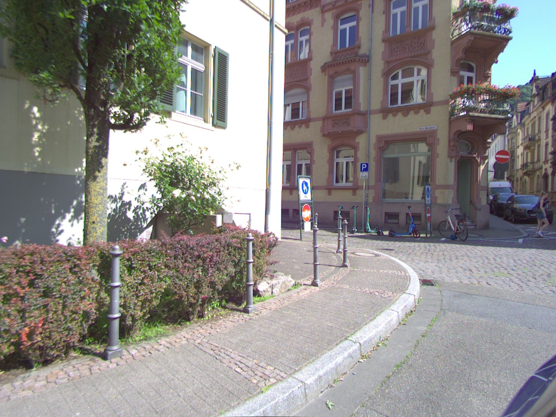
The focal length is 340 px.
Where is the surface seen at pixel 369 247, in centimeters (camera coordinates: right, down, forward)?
(288, 117, 1094)

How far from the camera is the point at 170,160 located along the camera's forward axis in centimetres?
589

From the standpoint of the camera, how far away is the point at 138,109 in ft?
13.8

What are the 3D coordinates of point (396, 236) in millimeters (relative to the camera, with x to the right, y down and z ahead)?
(4772, 1069, 14122)

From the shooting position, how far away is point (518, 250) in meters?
10.4

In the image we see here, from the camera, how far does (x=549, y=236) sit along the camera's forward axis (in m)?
14.1

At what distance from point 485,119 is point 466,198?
3.63m

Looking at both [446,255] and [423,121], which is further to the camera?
[423,121]

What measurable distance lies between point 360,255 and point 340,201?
10442mm

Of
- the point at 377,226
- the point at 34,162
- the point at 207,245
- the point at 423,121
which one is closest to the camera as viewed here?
the point at 207,245

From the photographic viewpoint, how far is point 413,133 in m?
16.5

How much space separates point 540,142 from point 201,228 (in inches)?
2068

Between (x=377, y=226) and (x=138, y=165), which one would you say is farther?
(x=377, y=226)

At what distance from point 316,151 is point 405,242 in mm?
8543

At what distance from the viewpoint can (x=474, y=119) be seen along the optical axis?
49.8ft

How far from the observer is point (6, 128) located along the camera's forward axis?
488 centimetres

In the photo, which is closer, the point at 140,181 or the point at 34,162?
the point at 34,162

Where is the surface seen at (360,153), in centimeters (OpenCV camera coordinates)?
(425, -276, 1797)

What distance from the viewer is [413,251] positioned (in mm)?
10137

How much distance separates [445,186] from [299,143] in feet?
26.3

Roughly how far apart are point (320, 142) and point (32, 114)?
50.9 ft

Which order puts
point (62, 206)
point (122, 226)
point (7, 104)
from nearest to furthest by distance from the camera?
point (7, 104) → point (62, 206) → point (122, 226)

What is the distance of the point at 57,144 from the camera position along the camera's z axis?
17.9 feet
